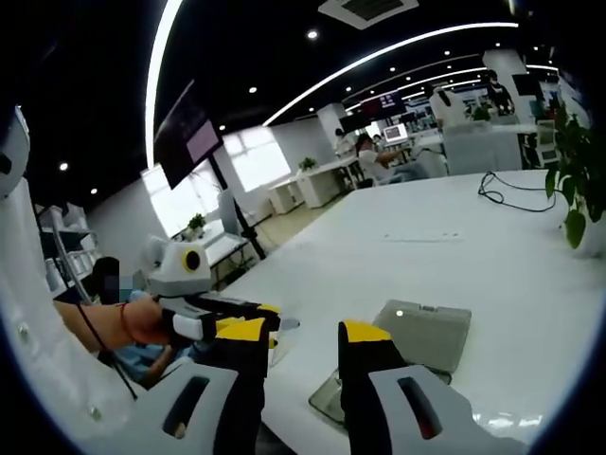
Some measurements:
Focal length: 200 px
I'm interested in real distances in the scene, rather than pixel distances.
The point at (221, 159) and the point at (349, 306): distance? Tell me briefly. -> Around 5.36 m, point to point.
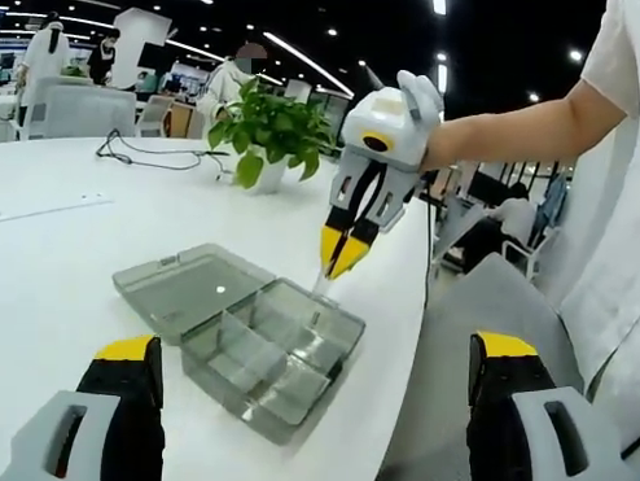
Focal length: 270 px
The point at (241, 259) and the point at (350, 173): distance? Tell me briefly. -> Around 0.18 m, point to point.
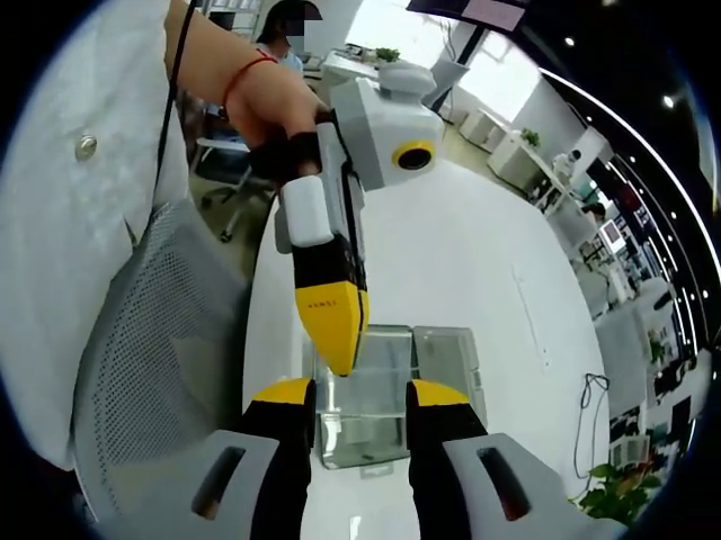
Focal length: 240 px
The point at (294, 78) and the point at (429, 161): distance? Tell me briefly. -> Around 0.11 m, point to point.
